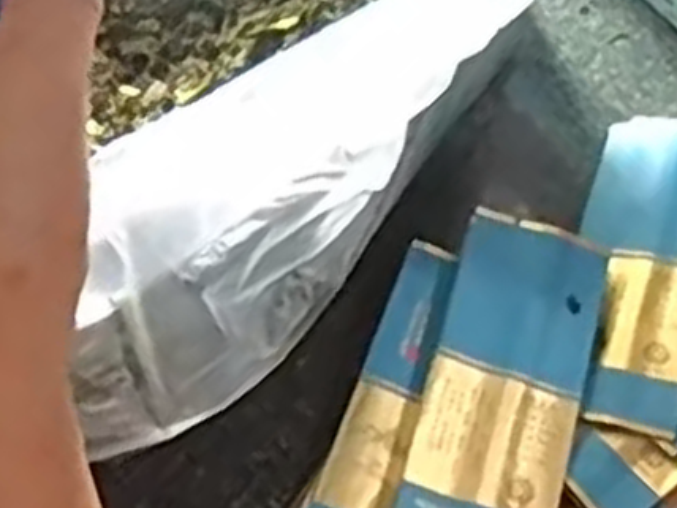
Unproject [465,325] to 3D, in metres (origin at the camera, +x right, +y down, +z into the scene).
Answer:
(0.046, 0.026, 0.410)

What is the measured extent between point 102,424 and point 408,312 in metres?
0.147

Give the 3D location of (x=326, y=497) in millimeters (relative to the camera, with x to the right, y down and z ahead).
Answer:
(-4, 83, 392)

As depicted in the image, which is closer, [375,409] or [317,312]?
[317,312]

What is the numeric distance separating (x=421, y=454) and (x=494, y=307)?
0.061m

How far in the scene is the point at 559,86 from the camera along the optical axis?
509mm

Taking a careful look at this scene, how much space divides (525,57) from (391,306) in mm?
158

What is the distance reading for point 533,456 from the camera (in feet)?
1.296

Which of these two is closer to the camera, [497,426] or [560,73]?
[497,426]

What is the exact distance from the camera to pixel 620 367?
0.414m

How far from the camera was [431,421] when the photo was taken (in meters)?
0.395

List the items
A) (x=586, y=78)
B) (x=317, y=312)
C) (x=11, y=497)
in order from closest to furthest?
(x=11, y=497) → (x=317, y=312) → (x=586, y=78)

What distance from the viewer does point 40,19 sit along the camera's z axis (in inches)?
9.97

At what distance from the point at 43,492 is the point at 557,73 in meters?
0.345

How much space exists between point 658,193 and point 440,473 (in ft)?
0.479

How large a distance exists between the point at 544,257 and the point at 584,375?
4.6 centimetres

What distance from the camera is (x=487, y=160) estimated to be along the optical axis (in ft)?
1.609

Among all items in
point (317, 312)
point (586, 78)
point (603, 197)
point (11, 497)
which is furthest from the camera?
point (586, 78)

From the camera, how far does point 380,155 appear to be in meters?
0.338

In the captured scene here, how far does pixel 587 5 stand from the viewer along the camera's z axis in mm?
535

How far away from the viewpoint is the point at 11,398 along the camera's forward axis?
0.232 metres

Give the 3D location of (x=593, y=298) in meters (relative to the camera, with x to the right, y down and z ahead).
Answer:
(0.096, 0.017, 0.424)

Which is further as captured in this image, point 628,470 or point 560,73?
point 560,73
